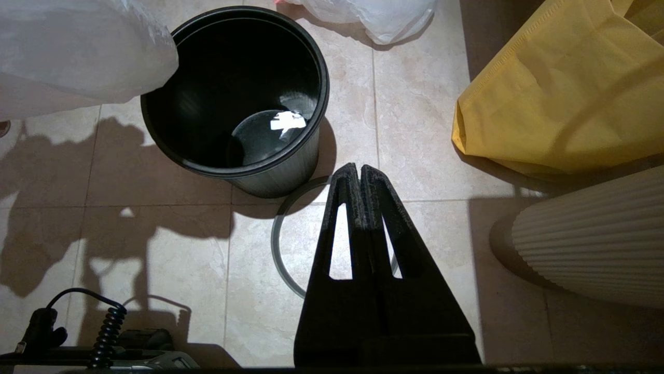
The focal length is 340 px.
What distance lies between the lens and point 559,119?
488mm

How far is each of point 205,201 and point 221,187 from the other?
0.139 ft

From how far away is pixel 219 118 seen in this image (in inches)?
25.34

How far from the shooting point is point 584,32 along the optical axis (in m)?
0.399

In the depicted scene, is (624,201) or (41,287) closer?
(624,201)

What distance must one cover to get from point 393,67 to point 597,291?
0.557m

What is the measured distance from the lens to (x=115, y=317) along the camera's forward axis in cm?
39.1

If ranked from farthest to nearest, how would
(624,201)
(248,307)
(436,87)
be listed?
1. (436,87)
2. (248,307)
3. (624,201)

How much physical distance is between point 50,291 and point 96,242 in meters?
0.125

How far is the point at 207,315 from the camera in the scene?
63.2 cm

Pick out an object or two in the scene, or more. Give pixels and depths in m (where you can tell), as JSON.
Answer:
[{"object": "bin", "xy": [233, 88], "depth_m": 0.624}, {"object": "grey hoop", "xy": [280, 244]}]

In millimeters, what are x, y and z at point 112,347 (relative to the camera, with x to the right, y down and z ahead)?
(-254, 181, 375)

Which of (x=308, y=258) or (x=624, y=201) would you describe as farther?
(x=308, y=258)

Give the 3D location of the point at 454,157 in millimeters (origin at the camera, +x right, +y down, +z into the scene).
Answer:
(253, -66, 697)

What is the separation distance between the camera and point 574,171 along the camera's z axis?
566 millimetres

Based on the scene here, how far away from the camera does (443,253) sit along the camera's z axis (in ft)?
2.144

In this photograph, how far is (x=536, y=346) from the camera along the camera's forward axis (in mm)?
612

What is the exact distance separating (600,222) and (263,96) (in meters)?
0.592
